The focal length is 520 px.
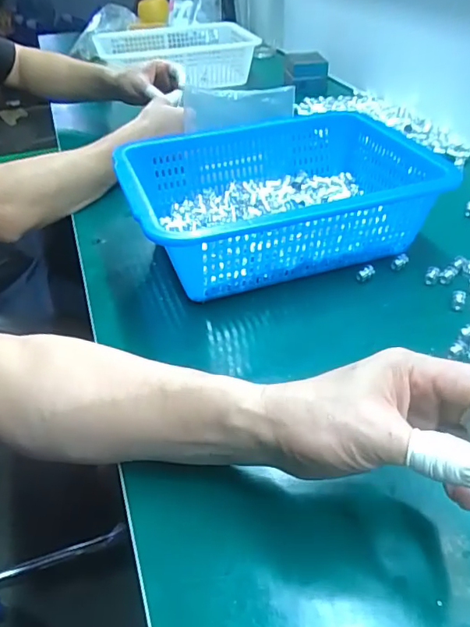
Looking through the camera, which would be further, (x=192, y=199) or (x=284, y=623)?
(x=192, y=199)

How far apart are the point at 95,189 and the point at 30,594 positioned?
847 mm

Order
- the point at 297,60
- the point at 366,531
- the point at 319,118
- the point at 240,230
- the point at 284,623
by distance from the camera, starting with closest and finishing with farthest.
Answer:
the point at 284,623, the point at 366,531, the point at 240,230, the point at 319,118, the point at 297,60

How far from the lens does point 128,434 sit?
12.77 inches

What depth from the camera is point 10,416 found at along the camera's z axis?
34.4 cm

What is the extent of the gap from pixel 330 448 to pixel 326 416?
0.016m

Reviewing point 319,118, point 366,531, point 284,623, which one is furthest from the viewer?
point 319,118

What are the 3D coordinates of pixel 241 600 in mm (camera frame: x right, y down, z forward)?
(4, 159, 285)

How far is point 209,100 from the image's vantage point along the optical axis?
72.2cm

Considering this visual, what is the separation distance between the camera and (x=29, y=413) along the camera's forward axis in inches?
13.39

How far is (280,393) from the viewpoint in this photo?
0.292 meters

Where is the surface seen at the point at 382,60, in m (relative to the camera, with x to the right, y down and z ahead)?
(0.308, -0.526, 1.070)

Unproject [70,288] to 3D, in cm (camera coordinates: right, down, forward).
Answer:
(-27.9, -4.3, 89.4)

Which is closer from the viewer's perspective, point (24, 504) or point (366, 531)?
point (366, 531)

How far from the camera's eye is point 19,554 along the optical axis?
107.2 centimetres

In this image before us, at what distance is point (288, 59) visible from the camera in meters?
1.077

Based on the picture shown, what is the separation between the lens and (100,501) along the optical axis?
1.089 metres

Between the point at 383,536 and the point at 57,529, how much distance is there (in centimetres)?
95.3

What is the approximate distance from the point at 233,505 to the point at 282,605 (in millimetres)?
72

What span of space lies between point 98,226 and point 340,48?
32.51 inches

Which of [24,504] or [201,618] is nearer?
[201,618]

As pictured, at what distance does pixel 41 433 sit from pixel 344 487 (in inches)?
7.93

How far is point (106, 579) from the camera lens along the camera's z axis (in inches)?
40.69
